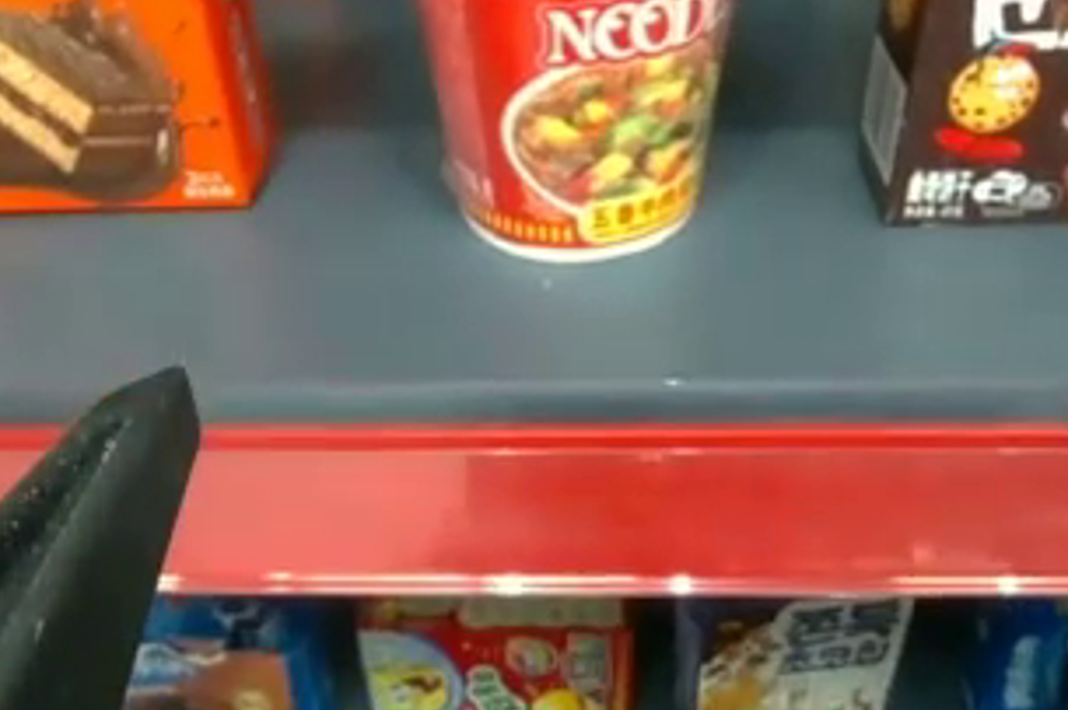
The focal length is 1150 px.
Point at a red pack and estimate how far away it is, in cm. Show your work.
Position in the image: (491, 662)
Edges: (365, 664), (632, 664)
Size in the image = 632 - 365 = 267 px
Actual size ≈ 15.6 cm
Distance from the camera = focal length * actual size / size in the image = 1150 * 15.6 / 267 = 67.2 cm
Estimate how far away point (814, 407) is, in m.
0.265
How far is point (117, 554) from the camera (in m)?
0.102
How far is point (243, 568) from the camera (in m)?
0.277
